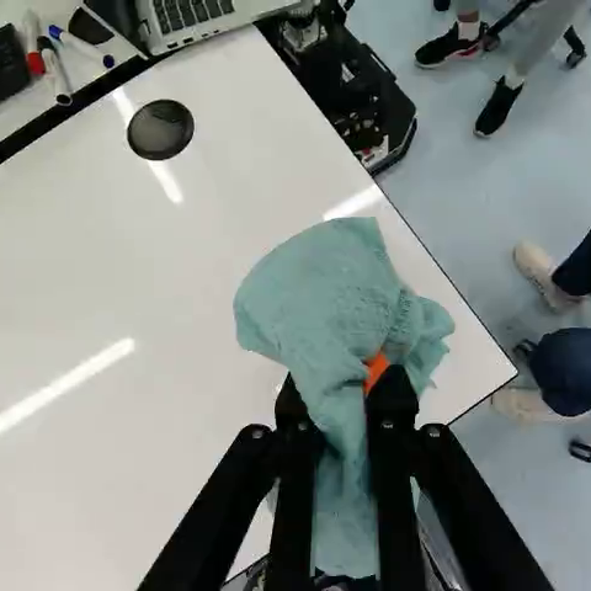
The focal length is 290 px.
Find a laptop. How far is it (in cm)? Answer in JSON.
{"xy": [190, 16], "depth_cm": 38.7}
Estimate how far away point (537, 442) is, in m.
1.042
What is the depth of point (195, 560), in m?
0.081
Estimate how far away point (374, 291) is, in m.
0.127
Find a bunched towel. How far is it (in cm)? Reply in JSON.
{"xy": [329, 296], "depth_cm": 12.2}
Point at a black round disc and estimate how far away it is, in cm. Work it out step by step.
Pixel: (160, 131)
Edge pixels: (136, 154), (184, 106)
Size in the image = sqrt((184 - 136)^2 + (154 - 106)^2) = 68 px
Actual size ≈ 8.9 cm
Depth = focal length * actual size / size in the image = 290 * 8.9 / 68 = 38.0 cm
